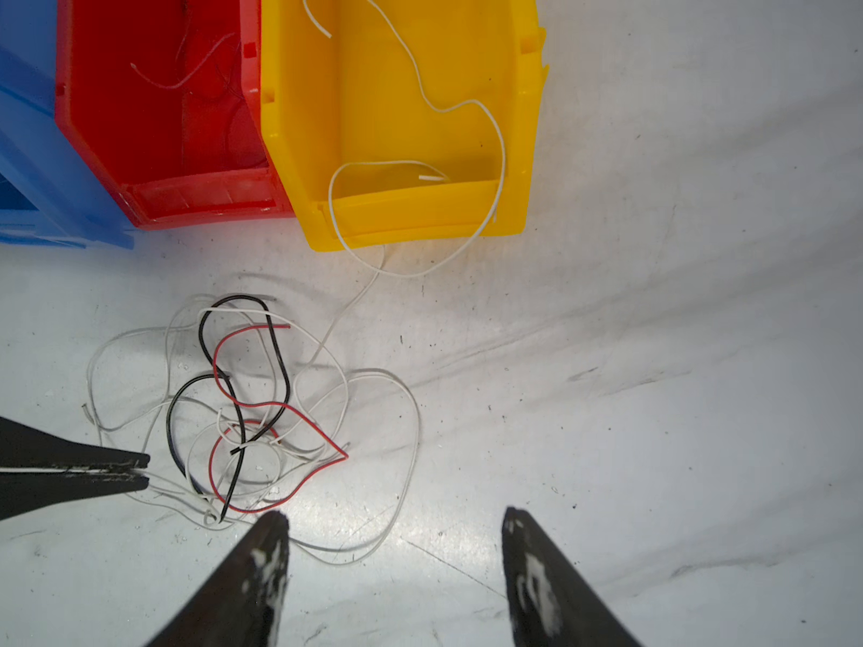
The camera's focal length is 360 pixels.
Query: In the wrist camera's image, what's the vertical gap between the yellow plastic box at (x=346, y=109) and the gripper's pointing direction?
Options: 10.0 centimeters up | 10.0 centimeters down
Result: 10.0 centimeters up
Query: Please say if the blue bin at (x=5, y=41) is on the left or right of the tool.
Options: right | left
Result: left
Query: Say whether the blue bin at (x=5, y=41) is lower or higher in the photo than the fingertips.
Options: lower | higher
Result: higher
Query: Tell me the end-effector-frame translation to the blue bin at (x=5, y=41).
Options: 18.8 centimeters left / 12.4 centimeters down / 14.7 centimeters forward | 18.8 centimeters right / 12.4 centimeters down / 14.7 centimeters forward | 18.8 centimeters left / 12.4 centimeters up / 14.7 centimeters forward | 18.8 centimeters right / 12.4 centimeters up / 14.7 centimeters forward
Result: 18.8 centimeters left / 12.4 centimeters up / 14.7 centimeters forward
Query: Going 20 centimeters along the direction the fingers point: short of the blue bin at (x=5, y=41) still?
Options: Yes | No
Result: No
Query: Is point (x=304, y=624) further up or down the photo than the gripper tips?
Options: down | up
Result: down
